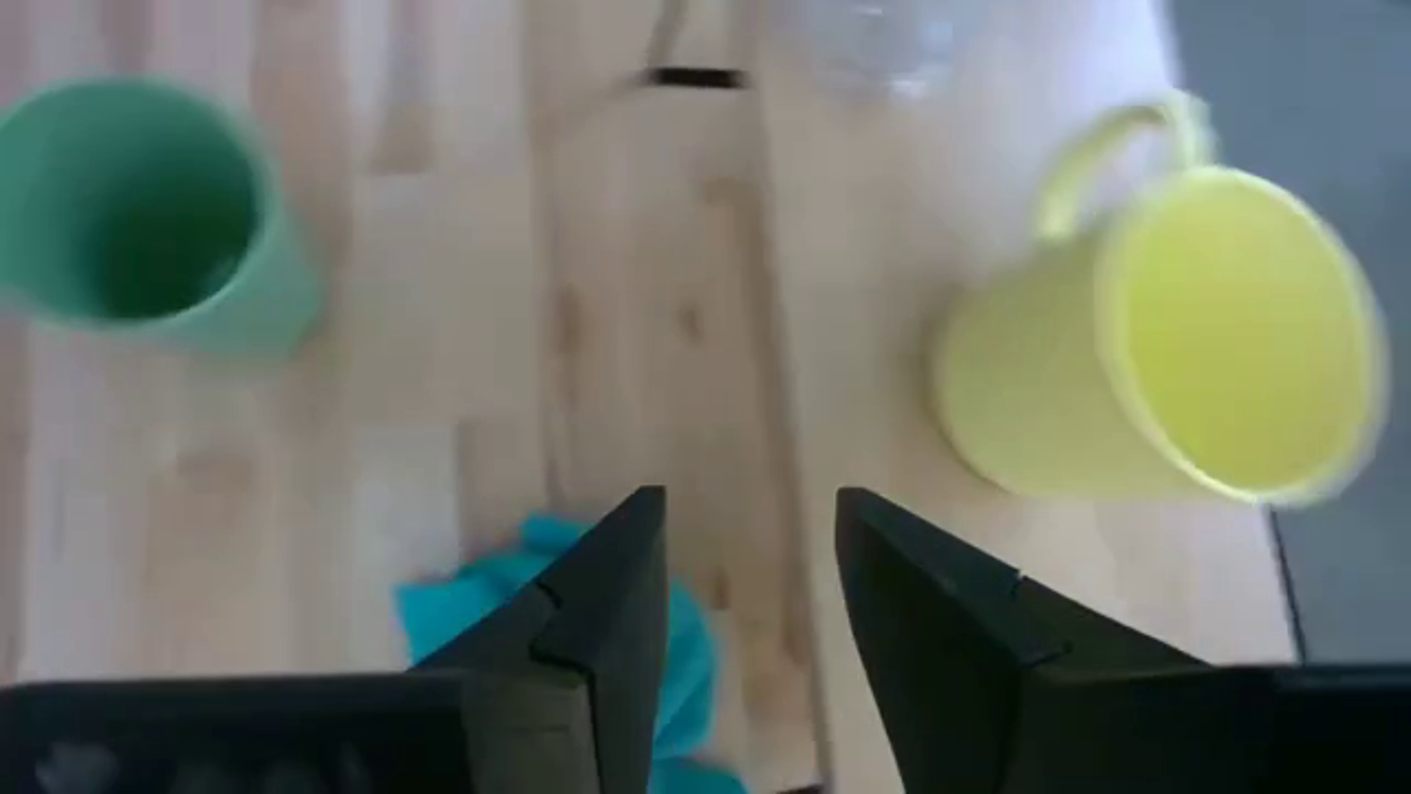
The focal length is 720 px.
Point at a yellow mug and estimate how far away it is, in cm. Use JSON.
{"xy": [1158, 367], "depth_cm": 22.5}
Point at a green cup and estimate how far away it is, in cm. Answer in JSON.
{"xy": [148, 234], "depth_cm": 29.4}
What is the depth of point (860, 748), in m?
0.229
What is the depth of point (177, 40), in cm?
35.1
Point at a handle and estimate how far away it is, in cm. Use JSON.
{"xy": [1173, 113], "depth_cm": 19.9}
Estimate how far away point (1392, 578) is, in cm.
154.8
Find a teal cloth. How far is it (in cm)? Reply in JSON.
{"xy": [444, 607], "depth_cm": 31.5}
